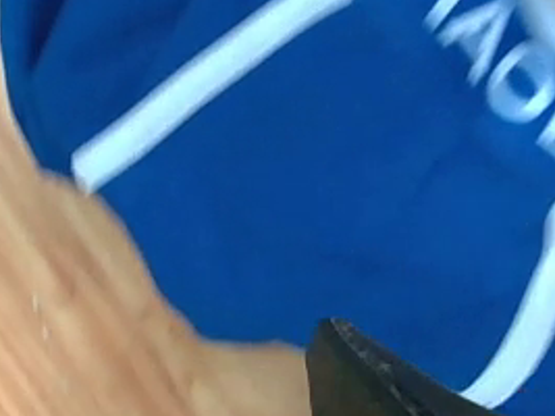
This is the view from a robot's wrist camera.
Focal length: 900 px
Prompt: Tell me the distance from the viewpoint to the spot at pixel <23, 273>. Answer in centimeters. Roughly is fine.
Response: The depth is 27 centimeters.

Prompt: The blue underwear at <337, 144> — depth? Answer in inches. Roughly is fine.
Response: Around 9 inches.

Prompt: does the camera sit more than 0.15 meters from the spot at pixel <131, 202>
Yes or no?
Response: yes

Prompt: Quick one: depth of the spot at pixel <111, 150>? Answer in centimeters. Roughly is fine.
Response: 22 centimeters, roughly.

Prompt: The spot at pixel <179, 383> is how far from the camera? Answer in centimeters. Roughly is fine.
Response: I'd say 28 centimeters.

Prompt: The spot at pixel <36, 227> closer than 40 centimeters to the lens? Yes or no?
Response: yes

